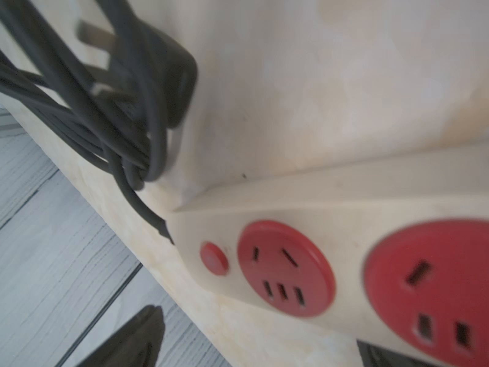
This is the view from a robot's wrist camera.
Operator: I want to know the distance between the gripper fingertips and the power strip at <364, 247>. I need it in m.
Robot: 0.065 metres
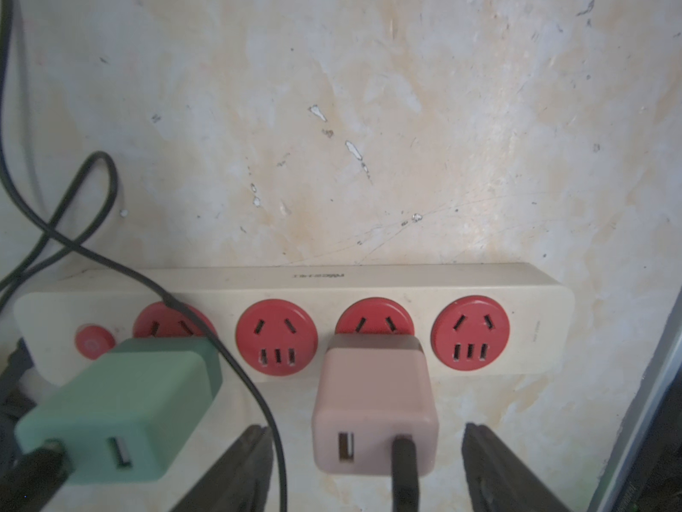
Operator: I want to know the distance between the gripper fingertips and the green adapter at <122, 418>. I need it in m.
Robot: 0.070 metres
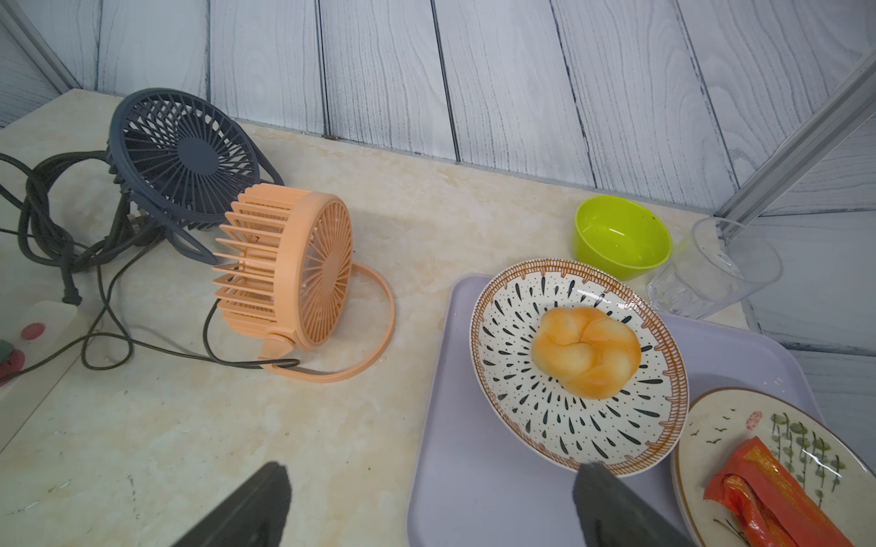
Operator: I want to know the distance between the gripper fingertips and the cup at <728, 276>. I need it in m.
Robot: 0.337 metres
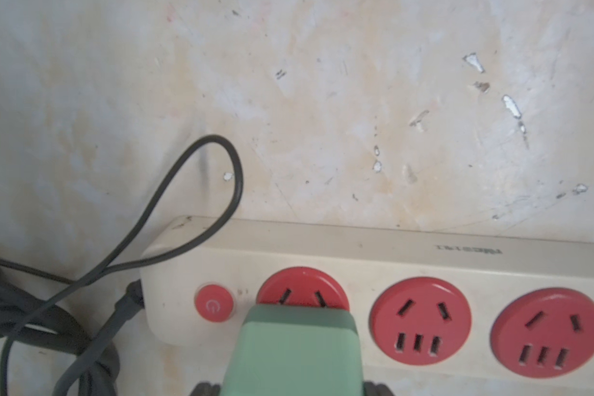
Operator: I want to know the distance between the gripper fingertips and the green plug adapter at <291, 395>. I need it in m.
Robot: 0.015 metres
